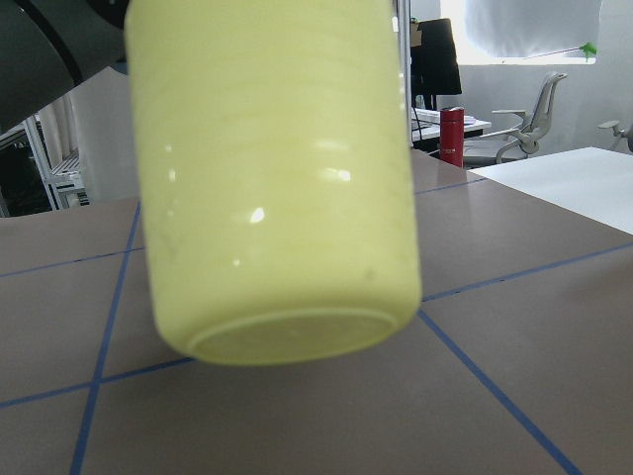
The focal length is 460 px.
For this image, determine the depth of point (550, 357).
It's 48.2 cm away.

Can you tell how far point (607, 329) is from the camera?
Depth: 51.4 cm.

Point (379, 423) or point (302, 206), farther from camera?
Point (379, 423) is deeper.

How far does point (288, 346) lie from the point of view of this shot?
Point (288, 346) sits about 11.7 cm away.

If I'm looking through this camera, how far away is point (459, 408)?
The depth is 43.3 cm.

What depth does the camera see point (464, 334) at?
The camera is 53.4 cm from point (464, 334).

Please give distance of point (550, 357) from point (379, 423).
About 20.1 cm.

